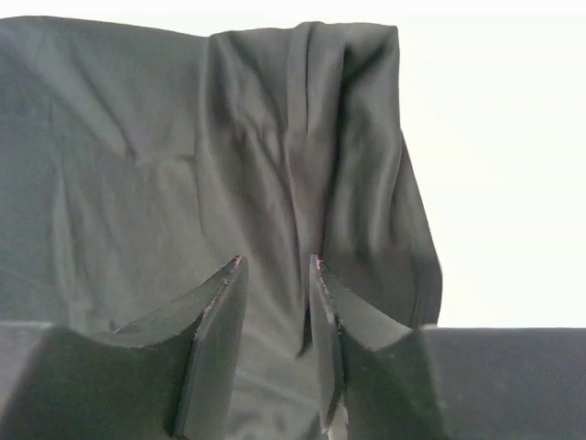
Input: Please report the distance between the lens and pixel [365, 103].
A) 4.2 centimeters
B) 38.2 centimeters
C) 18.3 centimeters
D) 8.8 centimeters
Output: C)
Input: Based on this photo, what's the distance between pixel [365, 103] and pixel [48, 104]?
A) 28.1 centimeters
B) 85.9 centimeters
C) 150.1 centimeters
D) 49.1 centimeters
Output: A)
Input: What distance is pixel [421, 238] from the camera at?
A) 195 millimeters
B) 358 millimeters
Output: A)
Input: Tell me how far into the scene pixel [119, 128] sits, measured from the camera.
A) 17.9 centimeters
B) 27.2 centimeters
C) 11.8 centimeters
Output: B)
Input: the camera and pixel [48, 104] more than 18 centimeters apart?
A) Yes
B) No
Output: A)
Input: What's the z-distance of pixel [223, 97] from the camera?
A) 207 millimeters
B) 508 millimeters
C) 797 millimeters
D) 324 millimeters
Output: A)
